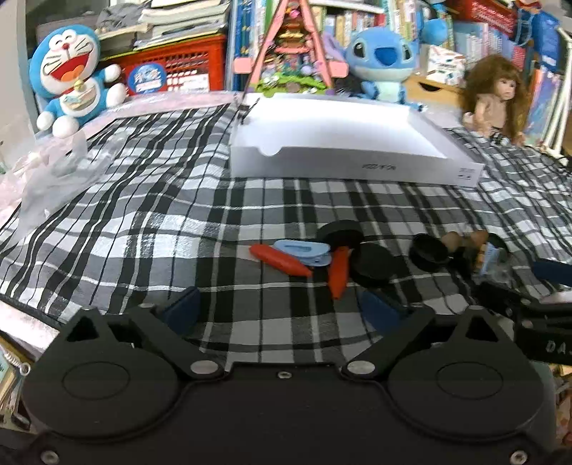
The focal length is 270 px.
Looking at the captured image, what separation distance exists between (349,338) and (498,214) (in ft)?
0.826

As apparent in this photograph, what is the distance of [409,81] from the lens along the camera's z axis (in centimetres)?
52.9

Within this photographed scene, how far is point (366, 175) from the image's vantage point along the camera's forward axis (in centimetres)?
25.7

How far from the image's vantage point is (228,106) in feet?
1.390

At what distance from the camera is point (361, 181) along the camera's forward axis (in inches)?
10.29

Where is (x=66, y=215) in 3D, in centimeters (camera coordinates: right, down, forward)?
(-21.6, -1.0, 20.0)

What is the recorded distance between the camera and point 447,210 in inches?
9.20

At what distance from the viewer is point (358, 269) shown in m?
0.166

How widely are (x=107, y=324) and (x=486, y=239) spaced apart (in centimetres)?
26.5

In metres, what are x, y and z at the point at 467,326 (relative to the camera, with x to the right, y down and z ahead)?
(0.060, 0.033, 0.068)

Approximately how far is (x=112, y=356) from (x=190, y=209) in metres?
0.165

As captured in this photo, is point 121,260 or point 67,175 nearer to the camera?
point 121,260

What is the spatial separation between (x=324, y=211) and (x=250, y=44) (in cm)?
47.8

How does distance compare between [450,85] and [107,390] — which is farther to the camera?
[450,85]

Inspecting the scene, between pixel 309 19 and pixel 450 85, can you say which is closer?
pixel 309 19

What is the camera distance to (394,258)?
0.173 metres

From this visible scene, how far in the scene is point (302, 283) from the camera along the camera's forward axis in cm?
16.5

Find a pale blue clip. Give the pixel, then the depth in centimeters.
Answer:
[304,252], 17.4 centimeters
